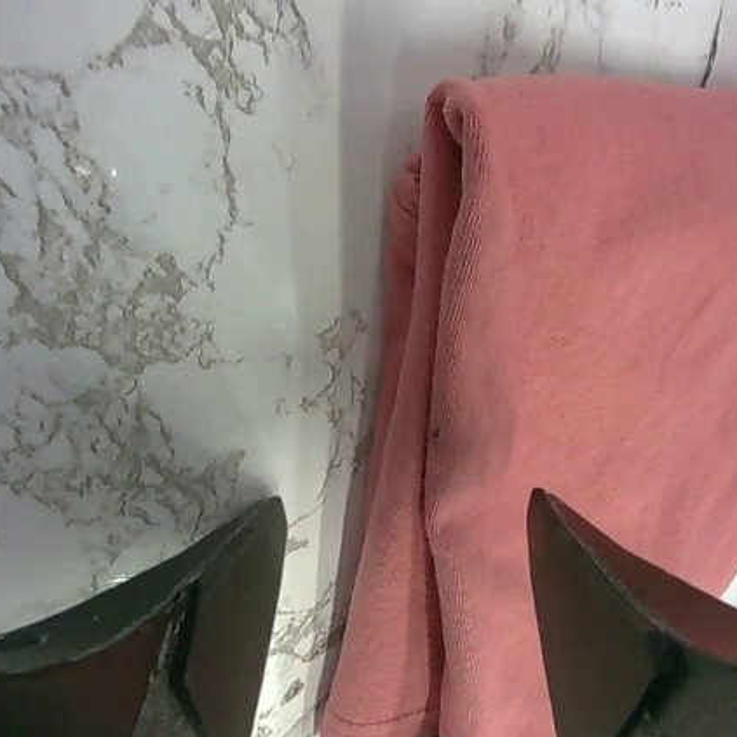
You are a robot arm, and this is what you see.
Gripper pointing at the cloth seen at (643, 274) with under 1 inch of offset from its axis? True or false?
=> false
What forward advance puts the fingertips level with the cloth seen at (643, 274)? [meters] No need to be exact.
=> 0.05 meters along the approach axis.
